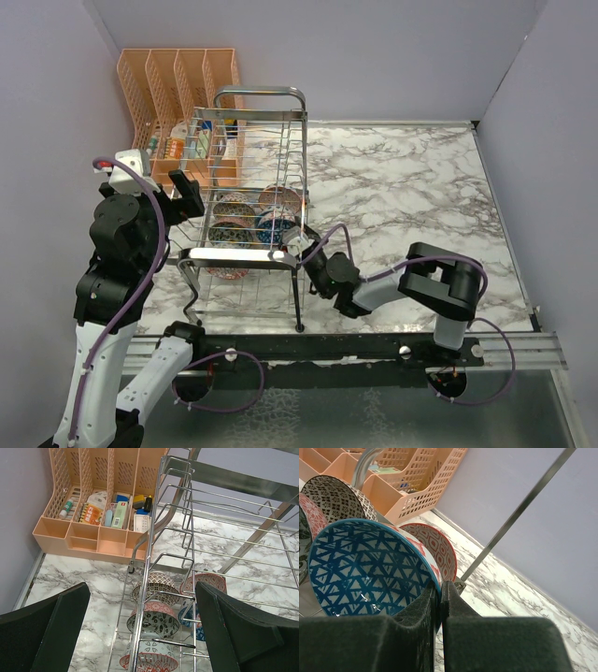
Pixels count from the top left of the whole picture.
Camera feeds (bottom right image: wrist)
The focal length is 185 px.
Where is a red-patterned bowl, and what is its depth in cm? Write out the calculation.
Pixel: (439, 548)
Endpoints: (414, 522), (456, 572)
Size in the image = sqrt((456 - 414)**2 + (572 - 522)**2) = 65 px
Physical size ~ 8.9 cm
Distance = focal length * physical size / size in the image = 185 * 8.9 / 65 = 25.3 cm
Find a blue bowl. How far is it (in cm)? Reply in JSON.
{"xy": [365, 569], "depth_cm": 17.1}
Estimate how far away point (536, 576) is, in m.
0.640
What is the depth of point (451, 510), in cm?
64.6
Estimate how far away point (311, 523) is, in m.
0.168
